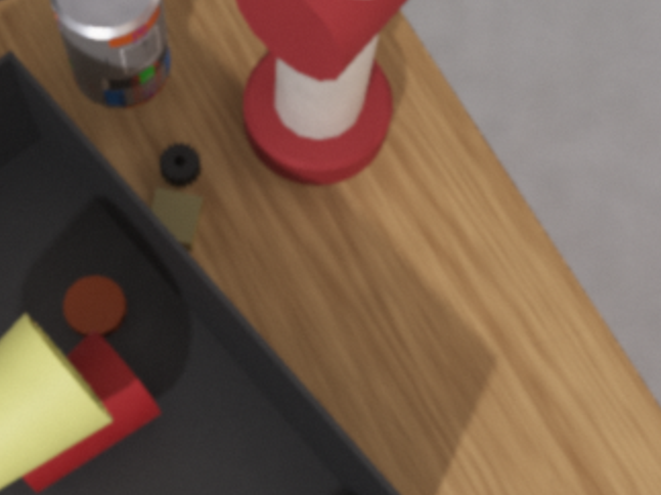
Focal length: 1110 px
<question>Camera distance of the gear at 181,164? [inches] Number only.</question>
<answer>31.9</answer>
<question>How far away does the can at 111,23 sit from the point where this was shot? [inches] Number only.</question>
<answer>28.4</answer>
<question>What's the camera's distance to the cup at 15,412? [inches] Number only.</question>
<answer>23.6</answer>
